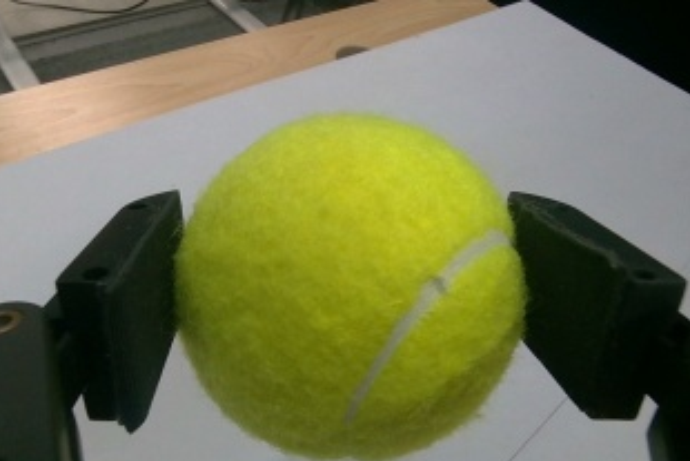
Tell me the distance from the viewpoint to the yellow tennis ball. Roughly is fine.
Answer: That's 8 centimetres.
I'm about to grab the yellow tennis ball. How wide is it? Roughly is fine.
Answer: That'd be about 7 centimetres.
